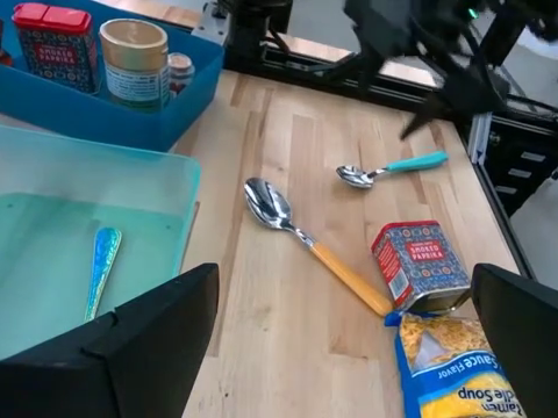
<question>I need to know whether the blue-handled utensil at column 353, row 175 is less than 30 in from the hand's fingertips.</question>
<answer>yes</answer>
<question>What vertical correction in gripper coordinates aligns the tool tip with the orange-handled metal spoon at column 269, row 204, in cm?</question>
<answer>down: 6.7 cm</answer>
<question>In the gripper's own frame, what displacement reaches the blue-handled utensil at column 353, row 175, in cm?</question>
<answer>right: 3.5 cm, down: 5.7 cm, forward: 34.1 cm</answer>
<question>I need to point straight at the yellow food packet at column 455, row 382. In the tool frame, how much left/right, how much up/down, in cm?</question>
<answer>right: 9.4 cm, down: 16.0 cm</answer>
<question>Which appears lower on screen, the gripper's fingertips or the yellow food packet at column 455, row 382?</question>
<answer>the yellow food packet at column 455, row 382</answer>
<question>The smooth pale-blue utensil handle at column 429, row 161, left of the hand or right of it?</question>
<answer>right</answer>
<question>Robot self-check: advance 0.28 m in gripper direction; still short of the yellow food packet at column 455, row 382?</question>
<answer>no</answer>
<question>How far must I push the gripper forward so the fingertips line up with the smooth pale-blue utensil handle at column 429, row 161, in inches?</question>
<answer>roughly 16.3 in</answer>
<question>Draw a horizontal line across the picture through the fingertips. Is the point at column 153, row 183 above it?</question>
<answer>yes</answer>
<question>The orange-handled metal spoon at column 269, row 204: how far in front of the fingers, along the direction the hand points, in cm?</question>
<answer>roughly 26.3 cm</answer>
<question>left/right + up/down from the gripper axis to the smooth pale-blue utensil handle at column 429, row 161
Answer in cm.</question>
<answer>right: 14.6 cm, down: 5.6 cm</answer>
